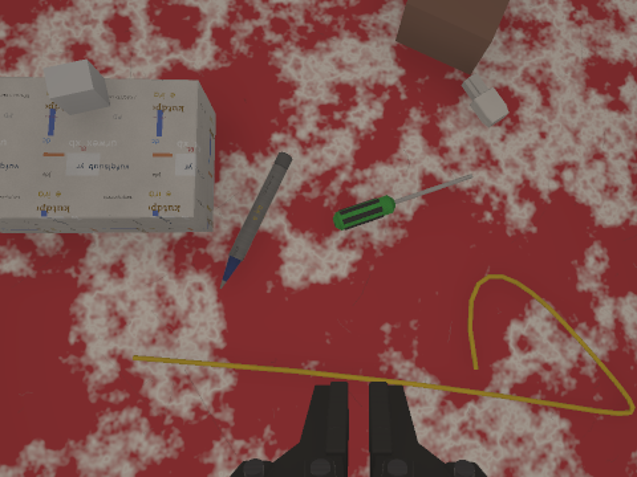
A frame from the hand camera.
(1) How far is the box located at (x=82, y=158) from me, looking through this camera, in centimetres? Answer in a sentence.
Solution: The box located at (x=82, y=158) sits 27.3 cm from the camera.
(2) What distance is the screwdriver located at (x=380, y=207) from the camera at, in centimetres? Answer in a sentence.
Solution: By my estimate, the screwdriver located at (x=380, y=207) is 30.6 cm from the camera.
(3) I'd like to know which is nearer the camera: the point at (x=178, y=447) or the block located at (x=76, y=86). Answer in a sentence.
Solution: Between the point at (x=178, y=447) and the block located at (x=76, y=86), the one more in the foreground is the block located at (x=76, y=86).
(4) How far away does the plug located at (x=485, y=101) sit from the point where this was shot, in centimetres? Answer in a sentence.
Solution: The camera is separated from the plug located at (x=485, y=101) by 31.8 cm.
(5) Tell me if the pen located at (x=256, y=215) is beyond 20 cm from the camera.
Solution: yes
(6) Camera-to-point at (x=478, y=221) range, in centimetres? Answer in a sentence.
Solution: Relative to the camera, the point at (x=478, y=221) sits at a depth of 31.8 cm.
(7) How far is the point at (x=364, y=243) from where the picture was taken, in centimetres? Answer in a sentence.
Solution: Relative to the camera, the point at (x=364, y=243) sits at a depth of 31.6 cm.
